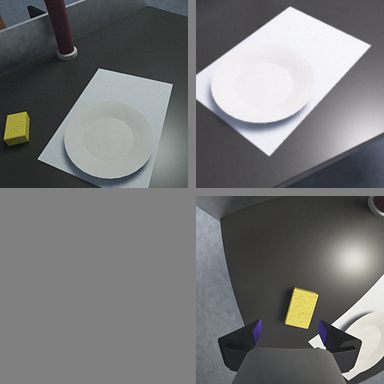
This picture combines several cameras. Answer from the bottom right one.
Measure how far the plate near (372, 339) sits above or below the gripper's centerline in the wrist view. Spell it out. -> Down by one hundred fifty-six millimetres
Estimate the left/right move needed to align the gripper with the sponge near (301, 307). Spell it out. -> Right by twenty-five millimetres
Horizontal alignment with the plate near (372, 339) requires moving which way, left or right? -> Right
In the direction the gripper is pointing, how far off is the sponge near (301, 307)? Spell it out. -> One hundred thirty-eight millimetres
Along the approach vector, what's the offset from the TCP to the plate near (372, 339)? Spell it out. -> One hundred seventy millimetres
